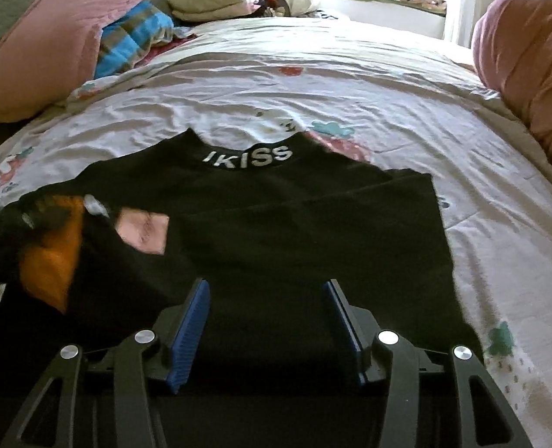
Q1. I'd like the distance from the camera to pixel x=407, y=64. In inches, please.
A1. The camera is 22.1 in from pixel x=407, y=64.

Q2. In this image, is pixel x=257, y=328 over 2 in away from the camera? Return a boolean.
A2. True

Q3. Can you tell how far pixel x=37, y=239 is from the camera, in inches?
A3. It's 5.2 in away.

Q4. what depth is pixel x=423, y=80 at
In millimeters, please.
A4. Looks like 431 mm.

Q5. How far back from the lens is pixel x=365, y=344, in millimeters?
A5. That's 73 mm.

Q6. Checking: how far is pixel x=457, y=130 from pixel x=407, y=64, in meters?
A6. It's about 0.385 m.

